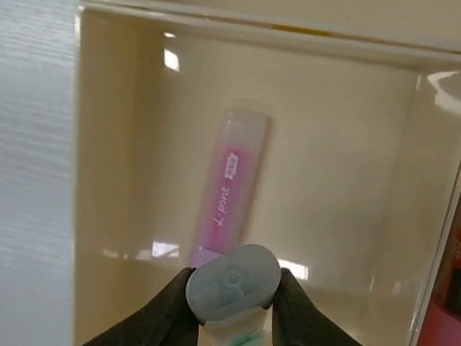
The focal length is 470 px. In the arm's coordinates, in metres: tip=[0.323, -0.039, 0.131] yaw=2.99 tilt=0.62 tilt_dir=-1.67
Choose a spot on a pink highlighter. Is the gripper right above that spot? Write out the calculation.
Pink highlighter: pixel (229, 186)
Going straight down, the gripper lands at: (235, 278)
Gap right in the image ≈ -0.012 m
Gap up in the image ≈ 0.009 m
Image right, in the arm's axes = (cos(yaw), sin(yaw)) = (cos(2.99), sin(2.99)) = (-0.989, 0.151)
Image up, in the arm's axes = (-sin(yaw), cos(yaw)) = (-0.151, -0.989)
Move = gap right × image right + gap up × image up = -0.012 × (-0.989, 0.151) + 0.009 × (-0.151, -0.989) = (0.011, -0.011) m
Goal = tip + move = (0.323, -0.039) + (0.011, -0.011) = (0.334, -0.050) m
Length of the move = √(0.011² + (-0.011)²) = 0.016 m
Lined up (within 0.02 m)? 0.016 < 0.02, so yes
